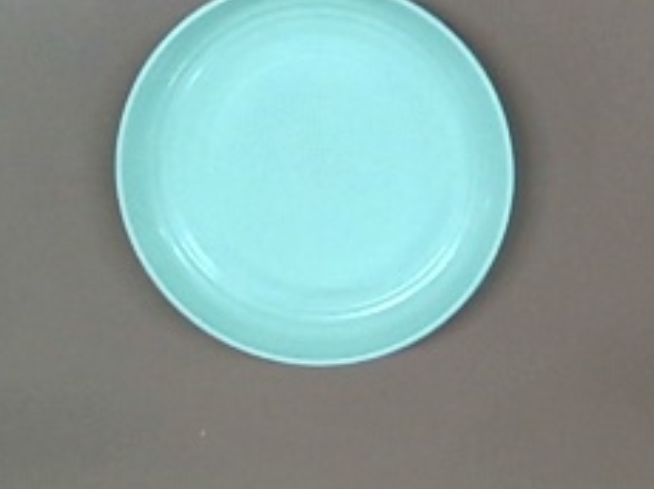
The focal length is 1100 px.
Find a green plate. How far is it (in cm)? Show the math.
Location: (317, 169)
Endpoints: (115, 170), (516, 170)
Size in pixels = 516 - 115 = 401 px
Physical size ≈ 20.0 cm
Distance from the camera = focal length · physical size / size in pixels = 1100 · 20.0 / 401 = 54.9 cm
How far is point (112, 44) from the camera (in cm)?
56.2
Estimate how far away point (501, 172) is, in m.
0.55
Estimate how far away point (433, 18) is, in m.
0.53
